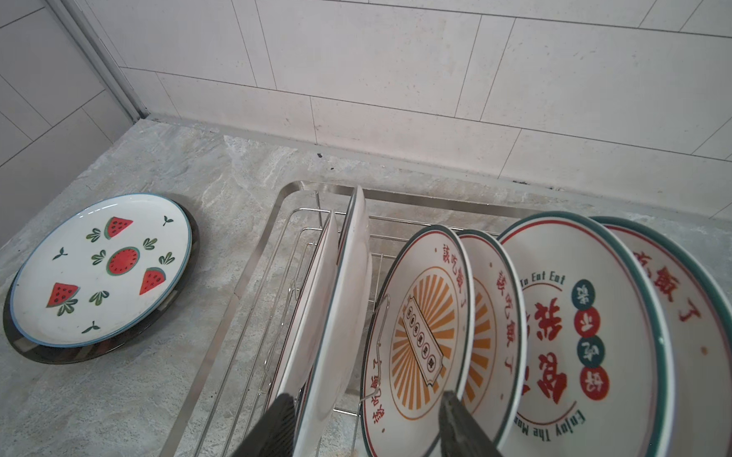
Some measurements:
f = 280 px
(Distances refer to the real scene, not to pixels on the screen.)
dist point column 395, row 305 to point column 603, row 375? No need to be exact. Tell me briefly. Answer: Best guess: 168 millimetres.
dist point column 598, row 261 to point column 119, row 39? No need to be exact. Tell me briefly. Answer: Best guess: 729 millimetres.
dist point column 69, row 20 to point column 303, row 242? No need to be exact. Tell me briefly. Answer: Best guess: 525 millimetres.
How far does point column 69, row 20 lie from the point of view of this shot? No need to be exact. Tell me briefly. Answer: Roughly 472 millimetres.
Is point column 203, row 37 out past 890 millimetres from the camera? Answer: no
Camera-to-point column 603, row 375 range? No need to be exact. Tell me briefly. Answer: Roughly 154 millimetres from the viewpoint.
